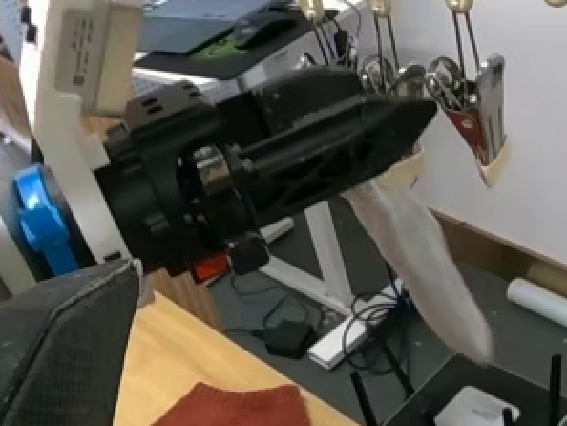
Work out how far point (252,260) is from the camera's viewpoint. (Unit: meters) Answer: ~0.242 m.
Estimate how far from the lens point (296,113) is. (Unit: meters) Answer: ~0.273 m.
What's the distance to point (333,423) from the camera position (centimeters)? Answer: ~42.3 cm.
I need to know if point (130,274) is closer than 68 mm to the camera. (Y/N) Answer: N.
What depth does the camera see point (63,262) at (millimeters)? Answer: ~233 mm.
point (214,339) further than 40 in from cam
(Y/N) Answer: N.
